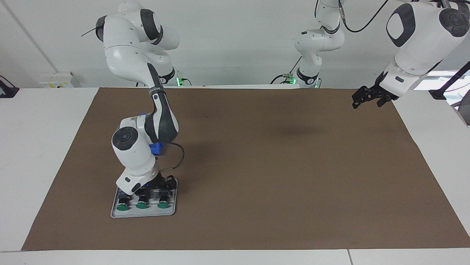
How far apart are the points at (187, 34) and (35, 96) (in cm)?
98.9
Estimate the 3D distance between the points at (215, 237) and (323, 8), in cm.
104.5
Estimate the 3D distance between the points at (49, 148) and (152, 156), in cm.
64.7
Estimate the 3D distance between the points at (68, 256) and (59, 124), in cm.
61.7
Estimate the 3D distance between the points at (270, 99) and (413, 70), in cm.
68.8
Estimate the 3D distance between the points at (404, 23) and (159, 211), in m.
0.946
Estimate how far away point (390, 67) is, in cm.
60.1
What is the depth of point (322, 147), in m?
1.026
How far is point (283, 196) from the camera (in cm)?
89.7
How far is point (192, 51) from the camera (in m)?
1.761
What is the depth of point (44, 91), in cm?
120.2
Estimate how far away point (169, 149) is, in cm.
101.0
